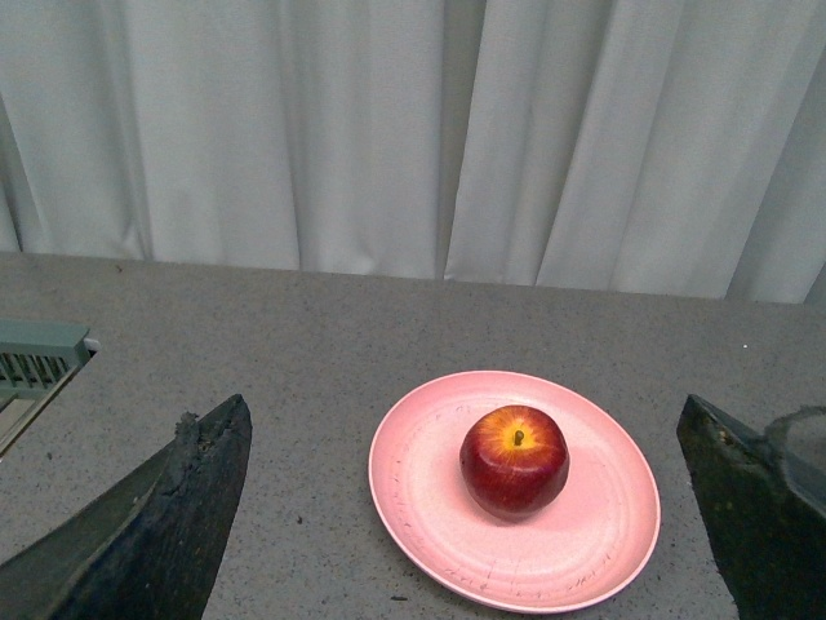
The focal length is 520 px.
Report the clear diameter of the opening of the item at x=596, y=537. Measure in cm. 21.6
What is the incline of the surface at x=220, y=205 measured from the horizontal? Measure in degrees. 89
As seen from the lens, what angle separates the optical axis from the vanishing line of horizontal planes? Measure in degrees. 33
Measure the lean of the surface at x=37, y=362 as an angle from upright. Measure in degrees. 1
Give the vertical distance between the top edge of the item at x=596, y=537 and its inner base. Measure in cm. 2.4
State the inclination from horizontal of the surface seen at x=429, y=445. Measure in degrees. 8
